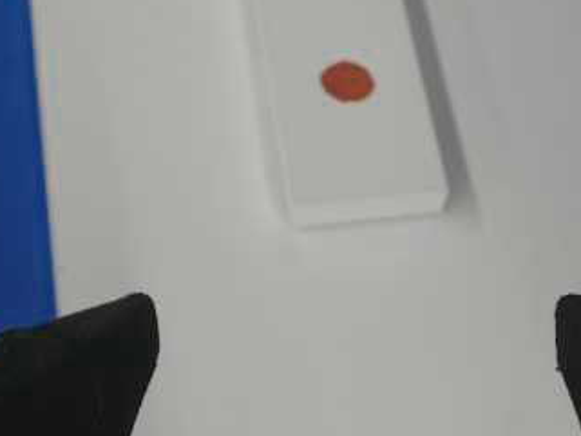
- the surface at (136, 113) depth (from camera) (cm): 43.3
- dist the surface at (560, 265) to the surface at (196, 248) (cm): 12.6
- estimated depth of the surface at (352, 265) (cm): 40.2
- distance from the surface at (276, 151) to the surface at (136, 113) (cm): 5.3
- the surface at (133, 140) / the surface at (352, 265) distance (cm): 9.2
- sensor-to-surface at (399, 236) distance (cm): 40.8
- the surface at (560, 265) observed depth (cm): 40.3
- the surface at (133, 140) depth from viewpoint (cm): 42.7
